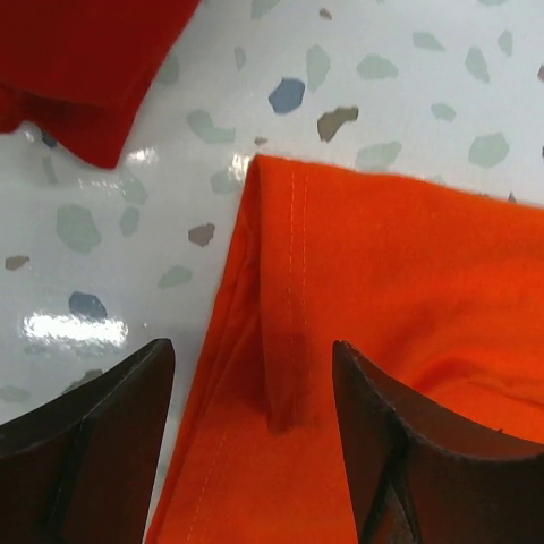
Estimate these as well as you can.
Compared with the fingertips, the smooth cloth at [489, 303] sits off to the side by 10.1 centimeters to the right.
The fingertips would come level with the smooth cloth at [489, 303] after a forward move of 3.7 centimeters.
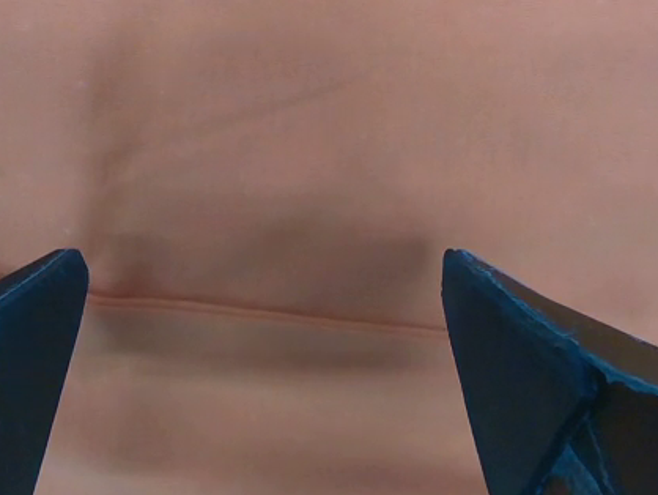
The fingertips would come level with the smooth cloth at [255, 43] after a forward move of 4.6 centimeters.
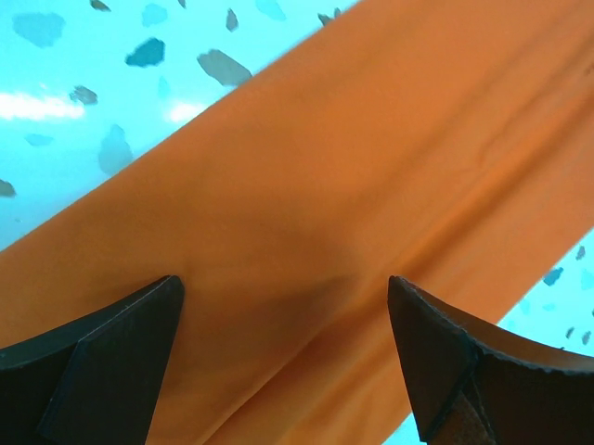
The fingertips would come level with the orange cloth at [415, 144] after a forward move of 6.9 centimeters.
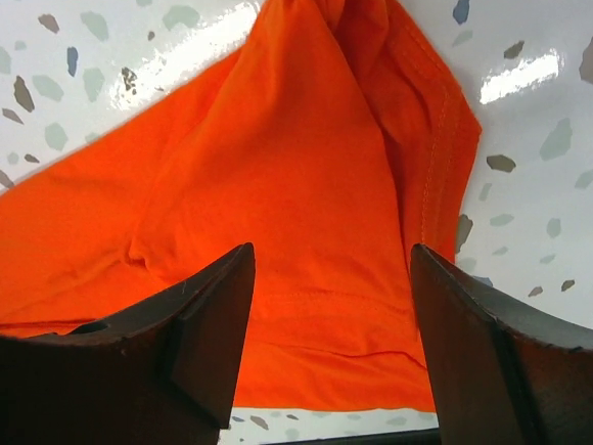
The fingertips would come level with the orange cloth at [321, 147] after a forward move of 6.3 centimeters.
